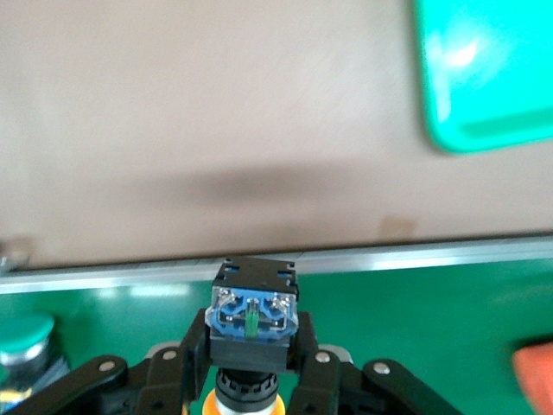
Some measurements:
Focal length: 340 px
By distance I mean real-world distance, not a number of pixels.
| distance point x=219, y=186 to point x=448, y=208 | 19 centimetres |
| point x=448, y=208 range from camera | 27 centimetres |
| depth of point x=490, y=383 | 25 centimetres |
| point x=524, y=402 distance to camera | 25 centimetres |
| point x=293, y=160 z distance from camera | 28 centimetres |
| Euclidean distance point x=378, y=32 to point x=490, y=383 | 27 centimetres |
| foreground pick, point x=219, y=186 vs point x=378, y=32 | point x=378, y=32 |
